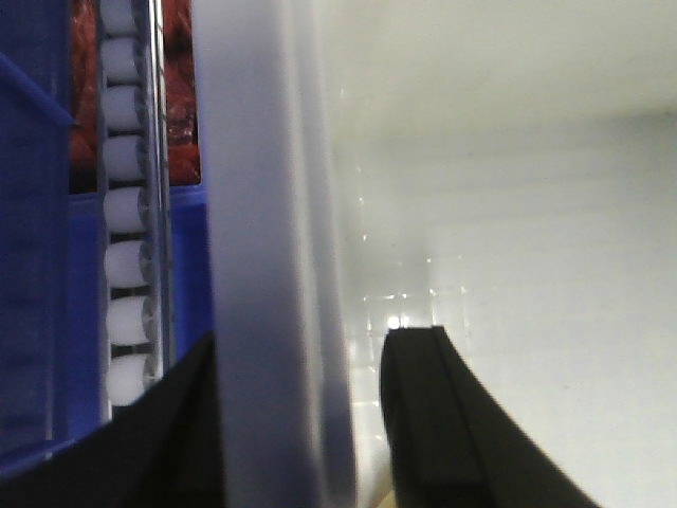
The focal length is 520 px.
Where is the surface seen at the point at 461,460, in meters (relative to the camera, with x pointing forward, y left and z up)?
(0.072, -0.019, -0.032)

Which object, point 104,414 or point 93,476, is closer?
point 93,476

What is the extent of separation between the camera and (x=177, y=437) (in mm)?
79

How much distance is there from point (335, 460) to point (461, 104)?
0.217 meters

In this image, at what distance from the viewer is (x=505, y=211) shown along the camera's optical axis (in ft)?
0.999

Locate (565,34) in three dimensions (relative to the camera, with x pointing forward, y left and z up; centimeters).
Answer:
(21.8, -9.9, 8.2)

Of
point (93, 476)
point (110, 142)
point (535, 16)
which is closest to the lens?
point (93, 476)

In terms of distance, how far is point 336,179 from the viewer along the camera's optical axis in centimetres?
32.3

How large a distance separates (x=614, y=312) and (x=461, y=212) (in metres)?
0.103

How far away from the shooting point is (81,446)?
74mm

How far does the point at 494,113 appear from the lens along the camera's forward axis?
27.7 centimetres

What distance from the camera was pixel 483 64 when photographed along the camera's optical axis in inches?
9.18

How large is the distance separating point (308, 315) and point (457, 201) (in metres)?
0.234

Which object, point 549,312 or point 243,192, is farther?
point 549,312

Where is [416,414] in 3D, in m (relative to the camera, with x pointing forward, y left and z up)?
(0.084, -0.014, -0.029)

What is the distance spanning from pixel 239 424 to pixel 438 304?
0.243m

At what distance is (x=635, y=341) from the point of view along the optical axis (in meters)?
0.301

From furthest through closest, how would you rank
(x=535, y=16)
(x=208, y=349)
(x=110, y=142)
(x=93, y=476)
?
(x=110, y=142), (x=535, y=16), (x=208, y=349), (x=93, y=476)

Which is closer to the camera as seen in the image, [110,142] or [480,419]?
[480,419]

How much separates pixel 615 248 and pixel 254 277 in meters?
0.291

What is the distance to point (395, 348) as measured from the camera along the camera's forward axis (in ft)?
0.336

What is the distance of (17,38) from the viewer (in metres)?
0.302
